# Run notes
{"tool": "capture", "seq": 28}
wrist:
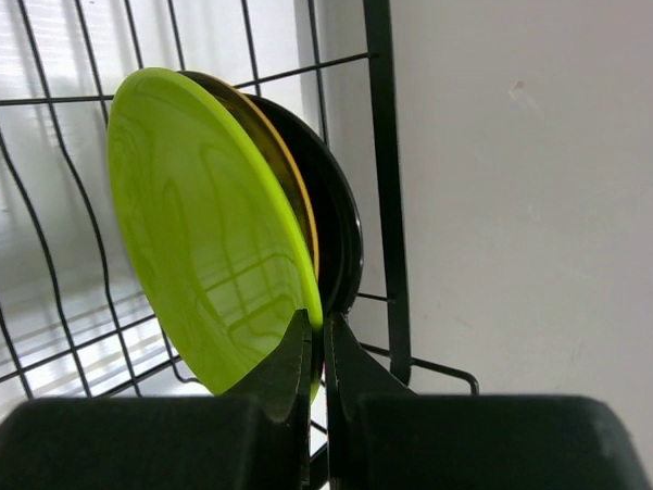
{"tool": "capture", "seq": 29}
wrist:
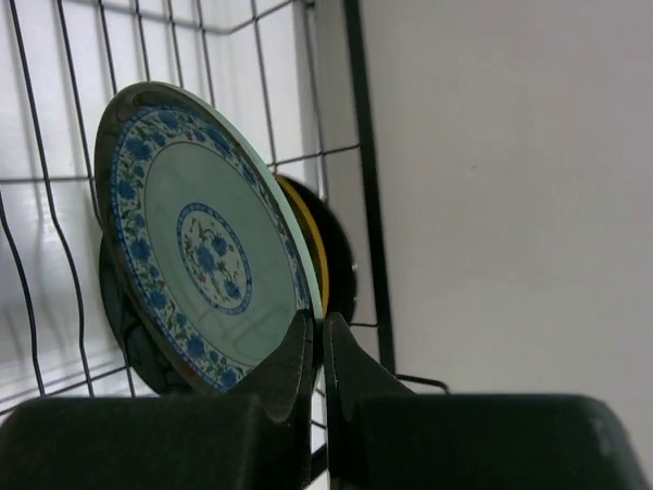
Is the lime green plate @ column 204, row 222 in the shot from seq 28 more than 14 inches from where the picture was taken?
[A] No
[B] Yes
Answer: A
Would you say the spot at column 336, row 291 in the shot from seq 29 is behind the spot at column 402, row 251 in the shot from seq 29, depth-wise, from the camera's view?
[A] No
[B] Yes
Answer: A
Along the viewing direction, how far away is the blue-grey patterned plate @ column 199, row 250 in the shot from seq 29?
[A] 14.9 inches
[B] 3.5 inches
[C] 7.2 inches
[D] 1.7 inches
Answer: C
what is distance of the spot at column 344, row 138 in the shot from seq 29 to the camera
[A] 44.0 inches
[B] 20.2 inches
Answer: B
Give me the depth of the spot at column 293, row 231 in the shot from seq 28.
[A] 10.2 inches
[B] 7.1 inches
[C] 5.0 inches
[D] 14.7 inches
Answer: C
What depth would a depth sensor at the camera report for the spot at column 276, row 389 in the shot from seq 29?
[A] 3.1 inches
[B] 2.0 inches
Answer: A
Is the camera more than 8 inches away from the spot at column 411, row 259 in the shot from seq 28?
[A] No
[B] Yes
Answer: B
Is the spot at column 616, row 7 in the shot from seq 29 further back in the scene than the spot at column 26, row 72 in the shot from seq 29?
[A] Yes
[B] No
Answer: A
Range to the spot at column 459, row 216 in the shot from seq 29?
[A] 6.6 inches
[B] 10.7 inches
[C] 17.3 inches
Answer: C
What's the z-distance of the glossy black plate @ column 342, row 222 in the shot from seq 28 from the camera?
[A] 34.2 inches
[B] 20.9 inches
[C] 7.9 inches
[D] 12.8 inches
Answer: C
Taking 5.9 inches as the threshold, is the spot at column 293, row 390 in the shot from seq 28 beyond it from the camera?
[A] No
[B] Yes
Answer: A
